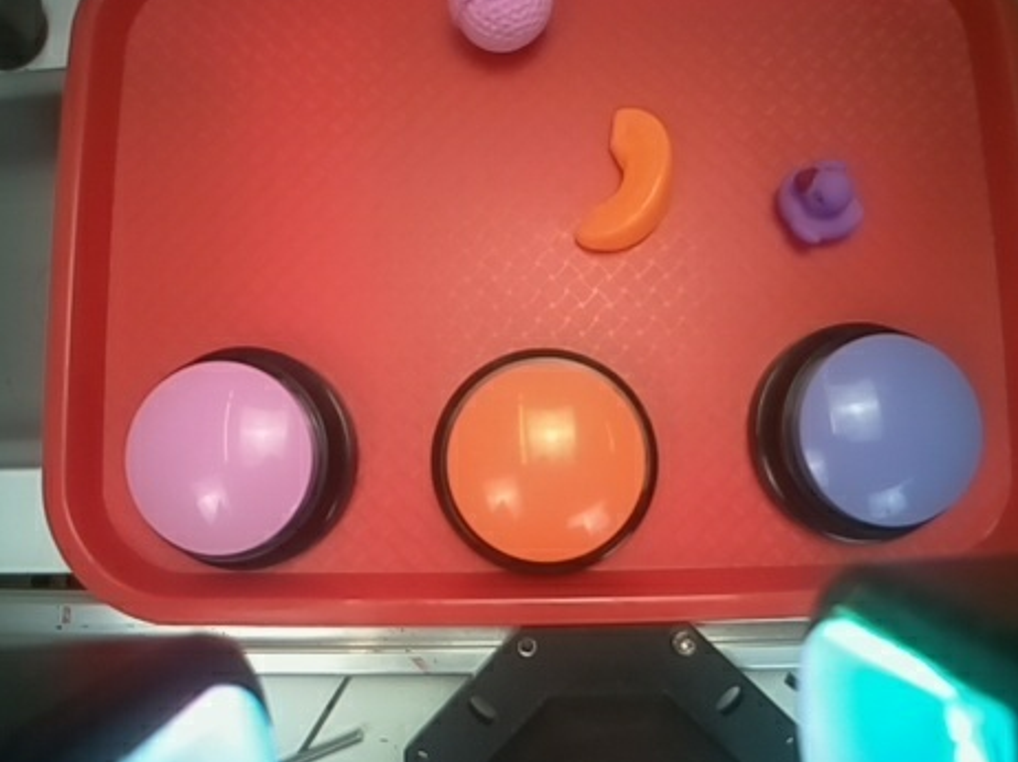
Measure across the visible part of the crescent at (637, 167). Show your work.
Real size ≈ 5.9 cm
Edge pixels: (610, 251), (654, 117)
Size in pixels = sqrt((654 - 610)^2 + (251 - 117)^2) = 141 px
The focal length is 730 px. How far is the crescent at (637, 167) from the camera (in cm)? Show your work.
Depth = focal length * real size / size in pixels = 730 * 5.9 / 141 = 30.5 cm
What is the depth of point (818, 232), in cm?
29.2
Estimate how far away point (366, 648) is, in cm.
28.9
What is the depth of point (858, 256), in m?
0.301
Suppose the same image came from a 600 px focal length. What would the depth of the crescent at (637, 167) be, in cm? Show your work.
Depth = focal length * real size / size in pixels = 600 * 5.9 / 141 = 25.1 cm
